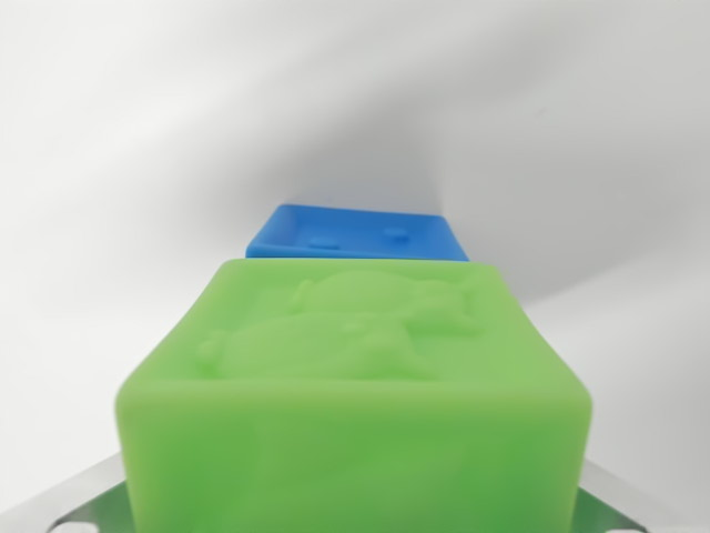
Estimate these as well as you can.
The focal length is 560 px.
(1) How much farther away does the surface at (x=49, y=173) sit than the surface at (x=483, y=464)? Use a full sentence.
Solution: The camera's distance to the surface at (x=49, y=173) is greater than its distance to the surface at (x=483, y=464) by 10.6cm.
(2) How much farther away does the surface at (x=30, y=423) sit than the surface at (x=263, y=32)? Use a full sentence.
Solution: The camera's distance to the surface at (x=30, y=423) is greater than its distance to the surface at (x=263, y=32) by 4.0cm.
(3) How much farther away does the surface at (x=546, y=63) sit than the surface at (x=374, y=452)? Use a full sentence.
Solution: The camera's distance to the surface at (x=546, y=63) is greater than its distance to the surface at (x=374, y=452) by 9.6cm.
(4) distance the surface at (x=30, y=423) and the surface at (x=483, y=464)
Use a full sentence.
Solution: The distance from the surface at (x=30, y=423) to the surface at (x=483, y=464) is 19.2cm.
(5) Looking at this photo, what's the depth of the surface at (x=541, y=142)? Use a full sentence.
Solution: The range from the camera to the surface at (x=541, y=142) is 17.2cm.
